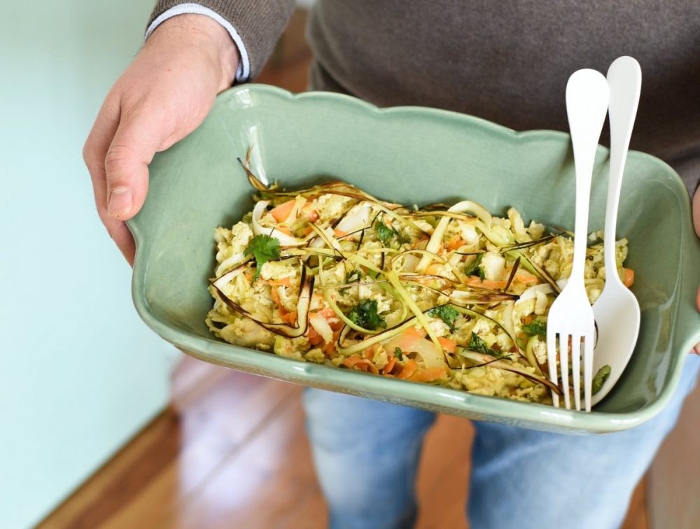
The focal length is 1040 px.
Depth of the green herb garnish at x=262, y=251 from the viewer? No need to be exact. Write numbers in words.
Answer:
sixty-four centimetres
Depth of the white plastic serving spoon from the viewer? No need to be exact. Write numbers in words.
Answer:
sixty-one centimetres
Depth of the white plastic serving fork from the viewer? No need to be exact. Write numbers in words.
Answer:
sixty-one centimetres
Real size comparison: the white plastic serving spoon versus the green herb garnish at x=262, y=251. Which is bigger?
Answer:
the white plastic serving spoon
